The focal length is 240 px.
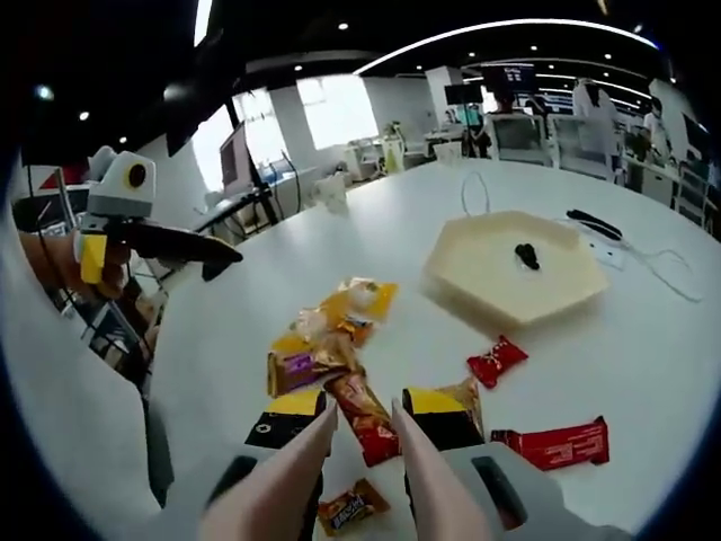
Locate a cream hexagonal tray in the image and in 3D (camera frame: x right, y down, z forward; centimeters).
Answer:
(514, 272), at (16.4, -0.8, 22.5)

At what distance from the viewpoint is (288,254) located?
42.4cm

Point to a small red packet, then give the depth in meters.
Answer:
(496, 362), 0.147 meters

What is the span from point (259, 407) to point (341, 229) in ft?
1.179

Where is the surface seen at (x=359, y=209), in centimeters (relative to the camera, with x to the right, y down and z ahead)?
(-1.0, -16.5, 54.1)

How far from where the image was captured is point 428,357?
0.180 meters

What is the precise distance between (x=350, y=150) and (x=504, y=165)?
4037mm

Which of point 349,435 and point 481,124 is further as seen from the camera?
point 481,124

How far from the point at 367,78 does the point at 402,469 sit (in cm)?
605.5

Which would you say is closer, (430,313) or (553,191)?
(430,313)

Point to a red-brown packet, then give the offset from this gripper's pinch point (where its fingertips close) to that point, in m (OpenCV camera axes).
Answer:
[366,423], offset (-0.010, 0.038, 0.007)

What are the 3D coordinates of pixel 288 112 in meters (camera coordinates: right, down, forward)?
(-1.473, -3.274, 3.654)

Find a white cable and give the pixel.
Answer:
(473,197)

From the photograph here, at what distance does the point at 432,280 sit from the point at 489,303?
0.098 metres

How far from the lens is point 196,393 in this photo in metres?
0.191

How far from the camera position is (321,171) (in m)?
4.485

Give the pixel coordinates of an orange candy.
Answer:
(344, 507)

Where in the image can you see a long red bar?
(552,443)

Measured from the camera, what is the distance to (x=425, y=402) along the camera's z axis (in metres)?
0.088

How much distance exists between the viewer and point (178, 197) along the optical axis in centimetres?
293.1

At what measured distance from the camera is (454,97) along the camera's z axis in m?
2.656

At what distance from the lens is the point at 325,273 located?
1.091ft

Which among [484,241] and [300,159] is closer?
[484,241]
